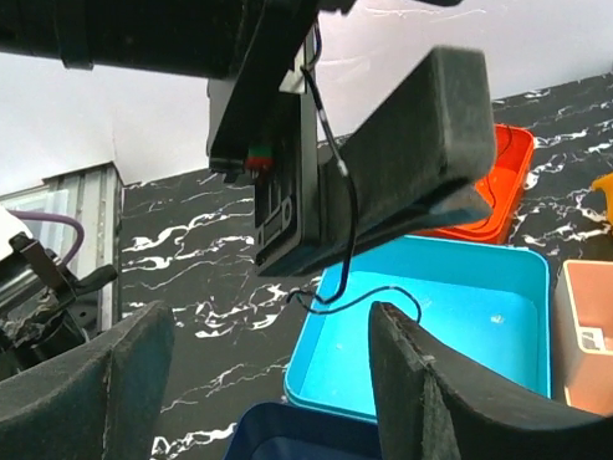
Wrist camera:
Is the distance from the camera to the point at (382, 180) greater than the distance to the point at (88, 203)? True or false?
false
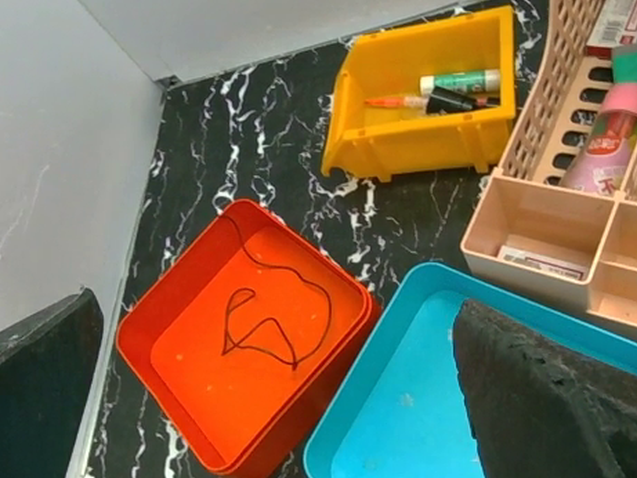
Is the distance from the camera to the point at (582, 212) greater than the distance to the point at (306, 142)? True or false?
false
